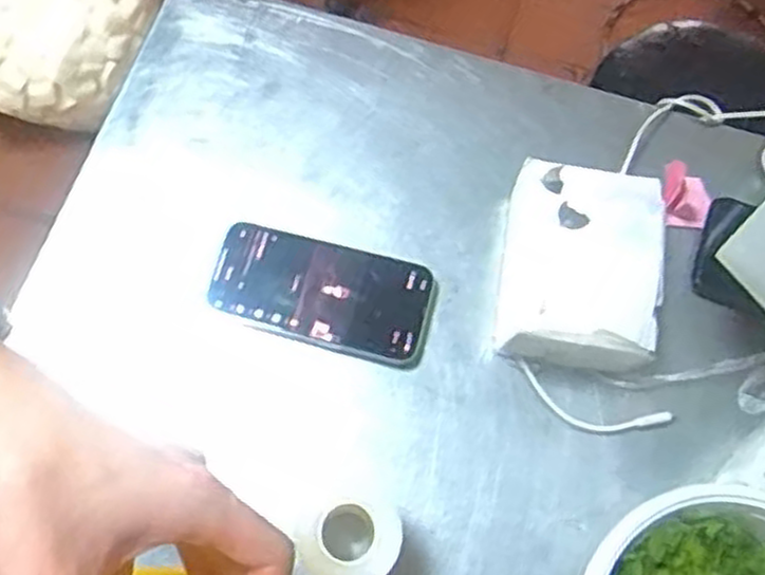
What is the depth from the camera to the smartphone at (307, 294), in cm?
54.2
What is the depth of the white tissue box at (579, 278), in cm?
52.8
